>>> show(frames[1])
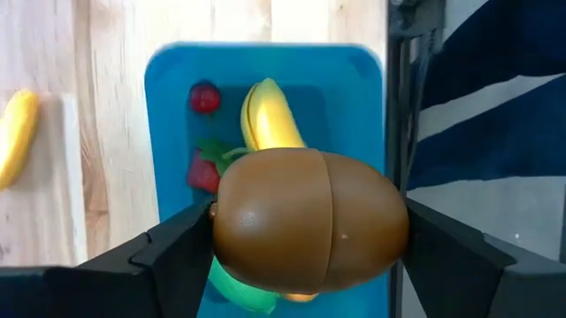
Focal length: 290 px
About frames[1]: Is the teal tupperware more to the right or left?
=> Left.
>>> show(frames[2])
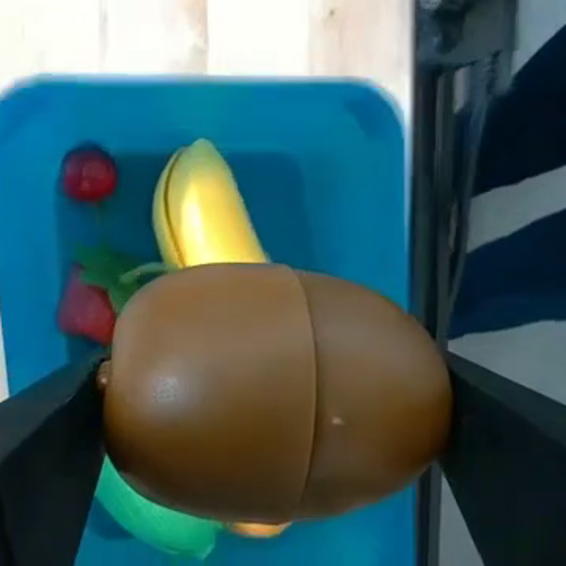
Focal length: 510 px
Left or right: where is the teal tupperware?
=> Left.
